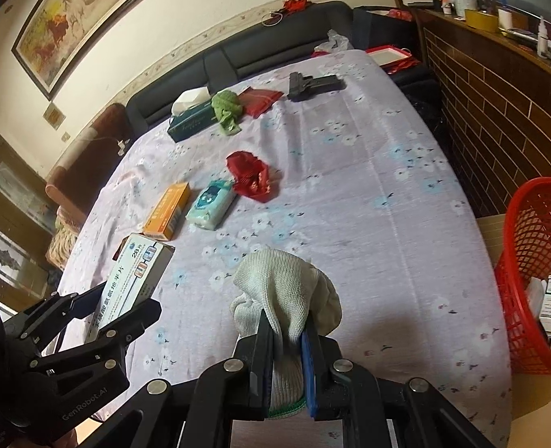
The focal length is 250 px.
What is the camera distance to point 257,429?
0.158 m

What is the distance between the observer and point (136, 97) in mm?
1567

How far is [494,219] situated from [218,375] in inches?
18.04

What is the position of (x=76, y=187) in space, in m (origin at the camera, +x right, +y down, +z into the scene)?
(-1.403, -0.303, 1.333)

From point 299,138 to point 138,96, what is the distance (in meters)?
1.847

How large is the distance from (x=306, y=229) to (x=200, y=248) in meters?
0.145

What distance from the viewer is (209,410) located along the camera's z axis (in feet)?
0.164

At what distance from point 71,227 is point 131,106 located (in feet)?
3.445

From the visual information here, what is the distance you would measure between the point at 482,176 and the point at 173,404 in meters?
0.955

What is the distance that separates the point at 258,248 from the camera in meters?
0.280

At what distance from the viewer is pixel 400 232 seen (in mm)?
217

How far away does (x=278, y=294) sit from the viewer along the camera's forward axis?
11.2 centimetres

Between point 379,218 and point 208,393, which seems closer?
point 208,393

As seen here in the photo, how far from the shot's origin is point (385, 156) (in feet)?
0.925

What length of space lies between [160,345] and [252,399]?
252mm

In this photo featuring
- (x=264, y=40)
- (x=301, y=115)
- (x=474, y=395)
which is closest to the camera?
(x=474, y=395)

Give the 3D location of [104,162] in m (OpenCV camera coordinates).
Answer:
(-1.310, -0.507, 1.548)

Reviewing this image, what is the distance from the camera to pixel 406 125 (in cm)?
29.8

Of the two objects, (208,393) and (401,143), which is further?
(401,143)

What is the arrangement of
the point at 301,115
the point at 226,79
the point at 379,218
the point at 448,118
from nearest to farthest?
the point at 379,218 < the point at 301,115 < the point at 448,118 < the point at 226,79

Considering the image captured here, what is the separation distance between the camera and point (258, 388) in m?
0.064

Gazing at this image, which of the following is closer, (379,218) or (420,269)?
(420,269)

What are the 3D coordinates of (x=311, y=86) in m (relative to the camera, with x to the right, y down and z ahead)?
(0.071, -0.283, 0.449)
